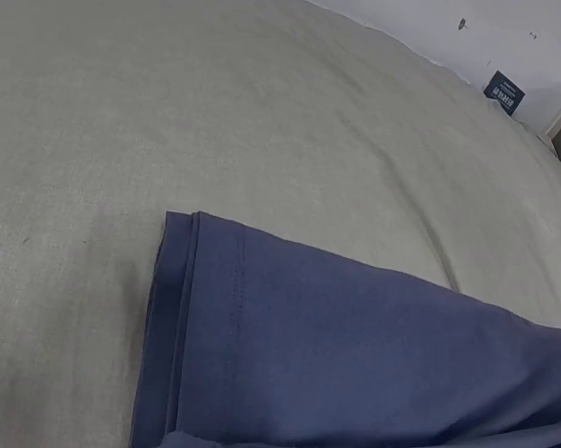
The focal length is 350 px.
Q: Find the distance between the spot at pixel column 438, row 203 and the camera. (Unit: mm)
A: 287
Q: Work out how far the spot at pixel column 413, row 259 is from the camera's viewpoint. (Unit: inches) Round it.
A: 9
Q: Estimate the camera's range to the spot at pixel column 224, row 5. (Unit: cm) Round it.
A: 47
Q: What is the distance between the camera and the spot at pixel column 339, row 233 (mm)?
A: 205
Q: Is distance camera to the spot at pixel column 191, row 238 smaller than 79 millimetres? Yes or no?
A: no
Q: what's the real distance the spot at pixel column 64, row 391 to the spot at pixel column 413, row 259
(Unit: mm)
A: 210
